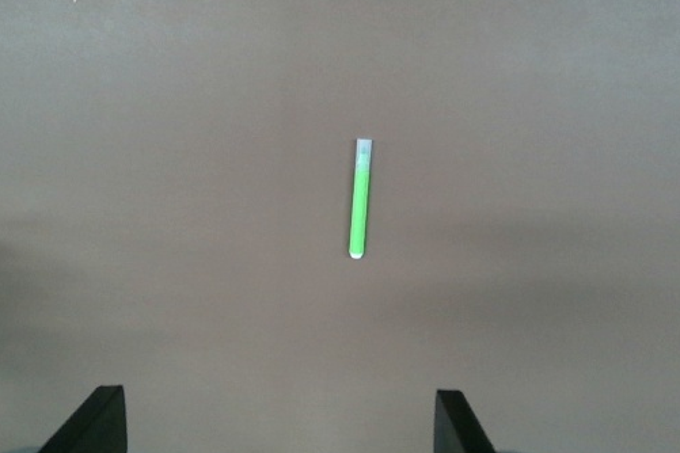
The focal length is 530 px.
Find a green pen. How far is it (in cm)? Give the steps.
Location: (364, 145)
Edge pixels: (356, 258), (364, 139)
Size in pixels = √((364 − 356)² + (258 − 139)²) = 119 px
Actual size ≈ 13.3 cm
Distance from the camera = focal length × actual size ÷ size in pixels = 530 × 13.3 ÷ 119 = 59.2 cm
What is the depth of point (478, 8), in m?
0.542
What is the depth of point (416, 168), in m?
0.576
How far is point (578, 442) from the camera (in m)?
0.651
